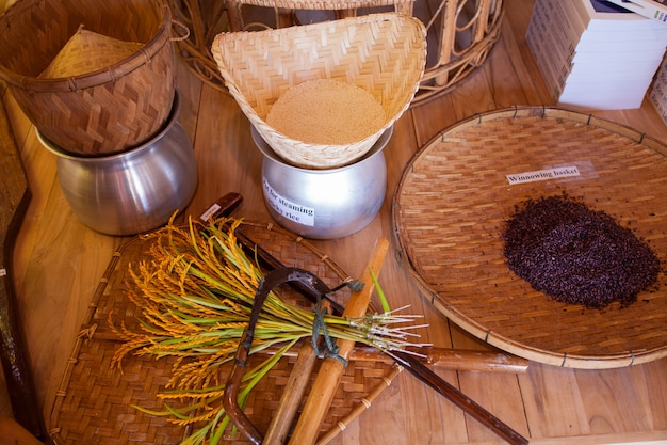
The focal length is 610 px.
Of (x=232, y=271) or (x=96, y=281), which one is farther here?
(x=96, y=281)

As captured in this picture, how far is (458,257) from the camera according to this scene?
1.17 m

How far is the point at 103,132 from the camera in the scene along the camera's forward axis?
1.03 metres

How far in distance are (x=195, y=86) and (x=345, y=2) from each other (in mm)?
561

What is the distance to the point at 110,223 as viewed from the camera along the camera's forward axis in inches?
47.5

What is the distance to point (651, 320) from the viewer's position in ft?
3.47

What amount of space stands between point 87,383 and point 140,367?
9cm

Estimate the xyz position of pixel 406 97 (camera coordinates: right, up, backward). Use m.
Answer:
(0.12, 0.21, -1.04)

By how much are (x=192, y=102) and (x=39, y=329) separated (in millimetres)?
651

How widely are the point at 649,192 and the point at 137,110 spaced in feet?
3.30

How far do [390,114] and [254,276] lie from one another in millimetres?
411

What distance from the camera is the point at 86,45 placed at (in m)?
1.08

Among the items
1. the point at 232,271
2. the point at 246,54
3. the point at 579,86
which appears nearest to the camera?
the point at 232,271

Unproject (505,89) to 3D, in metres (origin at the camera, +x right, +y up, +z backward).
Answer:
(0.43, 0.34, -1.54)

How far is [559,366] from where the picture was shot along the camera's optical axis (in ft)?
3.48

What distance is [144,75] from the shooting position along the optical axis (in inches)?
38.9

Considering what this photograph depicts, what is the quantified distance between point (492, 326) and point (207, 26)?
41.8 inches

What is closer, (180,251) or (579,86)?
(180,251)

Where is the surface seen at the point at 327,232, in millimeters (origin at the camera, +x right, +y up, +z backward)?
(-11, -19, -1201)

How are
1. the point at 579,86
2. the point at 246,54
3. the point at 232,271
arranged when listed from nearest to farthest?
the point at 232,271 < the point at 246,54 < the point at 579,86

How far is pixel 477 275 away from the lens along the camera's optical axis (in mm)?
1146

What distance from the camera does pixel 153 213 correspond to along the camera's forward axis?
121cm
